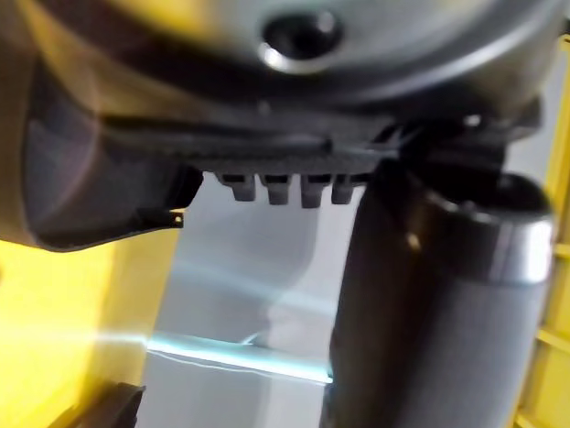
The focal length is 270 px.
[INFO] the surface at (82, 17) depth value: 4.2 cm
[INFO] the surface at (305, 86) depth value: 4.7 cm
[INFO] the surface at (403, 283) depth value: 5.3 cm
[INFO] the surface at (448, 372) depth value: 5.0 cm
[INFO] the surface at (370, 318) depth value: 6.2 cm
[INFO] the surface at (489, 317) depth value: 4.6 cm
